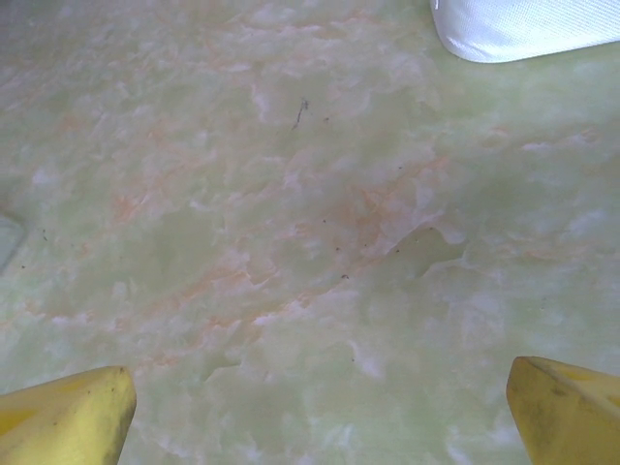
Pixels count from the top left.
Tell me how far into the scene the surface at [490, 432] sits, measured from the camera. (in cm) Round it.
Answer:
Around 20 cm
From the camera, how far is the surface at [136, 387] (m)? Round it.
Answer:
Around 0.26 m
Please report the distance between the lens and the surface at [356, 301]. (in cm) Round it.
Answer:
Around 24 cm
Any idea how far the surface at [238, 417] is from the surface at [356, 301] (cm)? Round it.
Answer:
Around 10 cm
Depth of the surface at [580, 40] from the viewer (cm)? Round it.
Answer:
Around 24 cm
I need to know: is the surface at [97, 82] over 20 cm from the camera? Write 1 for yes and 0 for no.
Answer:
1
